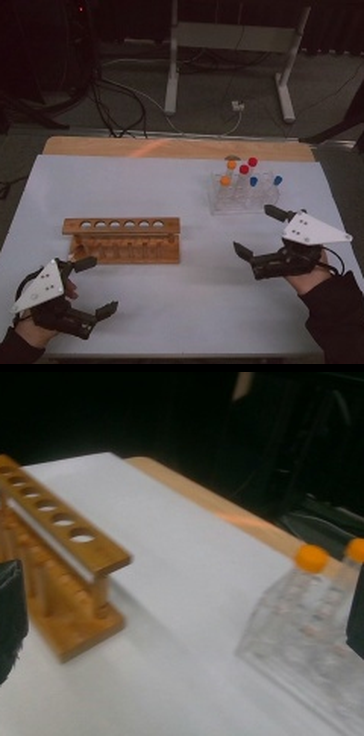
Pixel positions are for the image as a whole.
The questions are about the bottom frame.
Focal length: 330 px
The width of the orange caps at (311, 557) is 2.1 cm.
